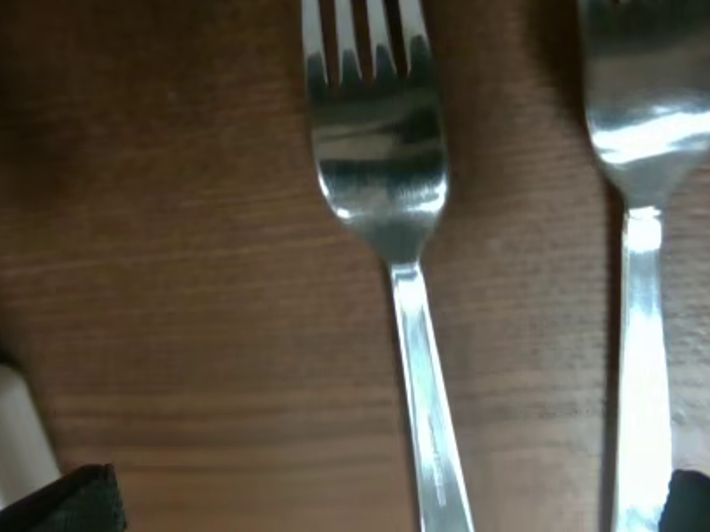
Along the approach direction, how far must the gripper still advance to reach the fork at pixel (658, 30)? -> 4.1 cm
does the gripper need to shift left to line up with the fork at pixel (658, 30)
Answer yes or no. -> no
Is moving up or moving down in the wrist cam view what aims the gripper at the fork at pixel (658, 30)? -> up
